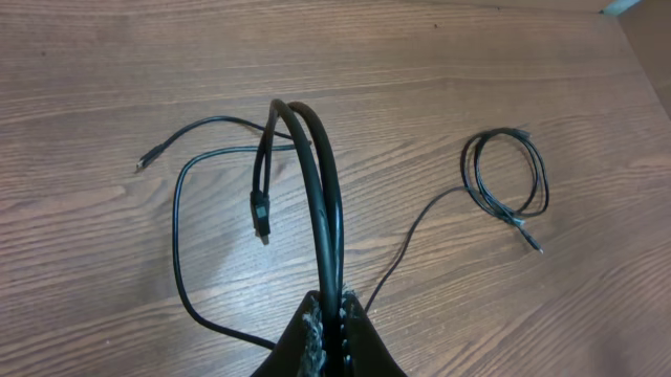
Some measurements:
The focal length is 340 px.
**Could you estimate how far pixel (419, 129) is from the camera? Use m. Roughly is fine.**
roughly 0.52 m

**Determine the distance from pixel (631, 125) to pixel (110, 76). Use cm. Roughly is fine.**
roughly 98 cm

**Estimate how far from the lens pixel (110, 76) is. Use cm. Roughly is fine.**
roughly 38 cm

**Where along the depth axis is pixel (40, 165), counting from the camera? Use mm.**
roughly 327 mm

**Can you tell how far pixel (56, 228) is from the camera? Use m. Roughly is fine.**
roughly 0.32 m

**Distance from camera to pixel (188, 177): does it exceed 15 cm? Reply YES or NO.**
YES

